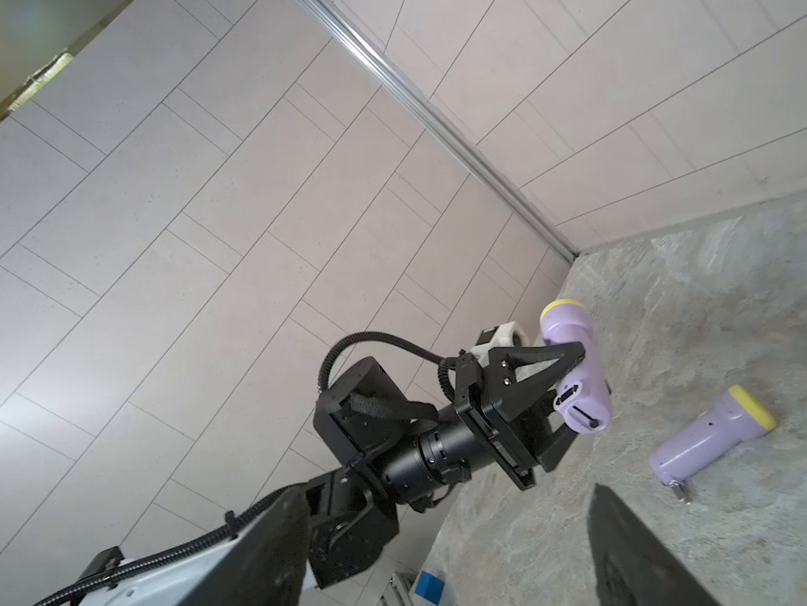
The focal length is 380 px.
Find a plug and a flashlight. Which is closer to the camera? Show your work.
Plug: pixel (586, 418), depth ≈ 28.5 cm
Flashlight: pixel (569, 324), depth ≈ 35.3 cm
Comparison: 28.5 < 35.3
Closer: plug
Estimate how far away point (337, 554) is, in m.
0.309
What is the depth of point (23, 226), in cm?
58.0
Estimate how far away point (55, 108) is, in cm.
60.3
